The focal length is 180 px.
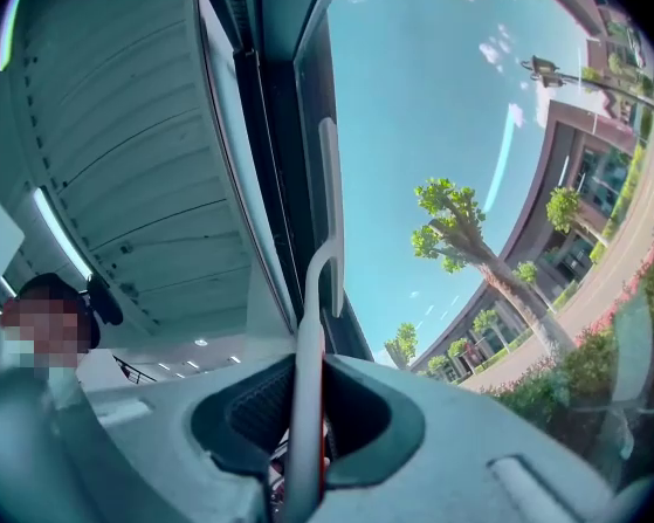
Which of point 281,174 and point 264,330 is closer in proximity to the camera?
point 281,174

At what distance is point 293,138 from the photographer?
302mm

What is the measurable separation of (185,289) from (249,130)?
1978mm

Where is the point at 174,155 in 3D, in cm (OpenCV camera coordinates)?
(-105.8, -77.5, 89.7)

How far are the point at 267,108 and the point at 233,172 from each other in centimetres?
12.6

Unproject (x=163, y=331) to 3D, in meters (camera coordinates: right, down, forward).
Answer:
(-2.312, 0.985, 1.813)

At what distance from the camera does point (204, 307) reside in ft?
5.835

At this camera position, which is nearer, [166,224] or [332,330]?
[332,330]

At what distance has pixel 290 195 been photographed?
355 mm

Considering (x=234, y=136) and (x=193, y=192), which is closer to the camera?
(x=234, y=136)

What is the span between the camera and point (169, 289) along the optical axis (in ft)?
4.926

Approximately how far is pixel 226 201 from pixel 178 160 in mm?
477

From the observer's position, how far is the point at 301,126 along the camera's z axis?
303 mm

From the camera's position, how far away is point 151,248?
3.930 ft

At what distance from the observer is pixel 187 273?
4.815ft

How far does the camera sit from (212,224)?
1280mm

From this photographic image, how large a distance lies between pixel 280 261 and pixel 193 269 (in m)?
1.558

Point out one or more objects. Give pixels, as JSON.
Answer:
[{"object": "blade", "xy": [332, 190]}, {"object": "pale shaft", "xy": [309, 365]}]
